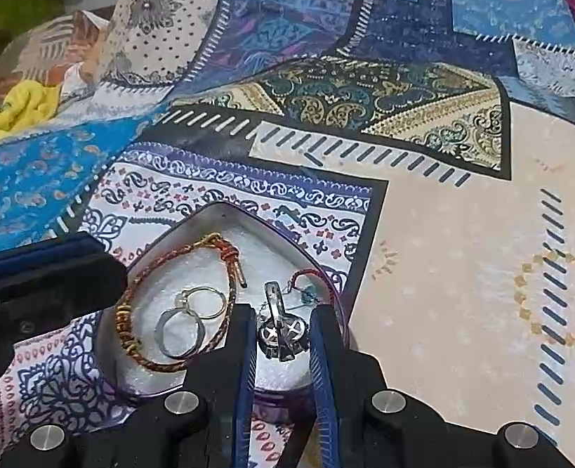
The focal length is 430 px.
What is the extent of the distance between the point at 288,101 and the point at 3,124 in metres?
0.51

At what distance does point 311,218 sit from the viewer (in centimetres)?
23.0

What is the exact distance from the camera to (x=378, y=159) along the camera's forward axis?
247 mm

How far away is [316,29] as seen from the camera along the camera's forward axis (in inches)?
18.28

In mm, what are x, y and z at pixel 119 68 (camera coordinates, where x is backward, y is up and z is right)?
(-515, 218, -223)

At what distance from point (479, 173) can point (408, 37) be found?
331 mm

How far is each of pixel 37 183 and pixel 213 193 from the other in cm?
15.4

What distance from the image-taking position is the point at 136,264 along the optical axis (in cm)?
18.0

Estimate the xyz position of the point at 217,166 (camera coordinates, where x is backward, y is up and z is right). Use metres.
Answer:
(-0.258, 0.041, -0.042)

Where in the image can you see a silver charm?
(282, 334)

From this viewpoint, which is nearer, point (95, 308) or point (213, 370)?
point (213, 370)

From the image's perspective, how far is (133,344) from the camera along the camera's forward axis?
0.16 metres

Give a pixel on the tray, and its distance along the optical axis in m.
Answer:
(176, 231), 0.192 m

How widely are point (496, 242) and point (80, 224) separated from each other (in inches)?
9.42

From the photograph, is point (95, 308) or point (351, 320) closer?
point (95, 308)

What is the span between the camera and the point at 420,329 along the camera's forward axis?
18.7 centimetres

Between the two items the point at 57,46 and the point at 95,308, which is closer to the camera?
the point at 95,308

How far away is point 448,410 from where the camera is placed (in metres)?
0.16

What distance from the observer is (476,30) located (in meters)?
0.49
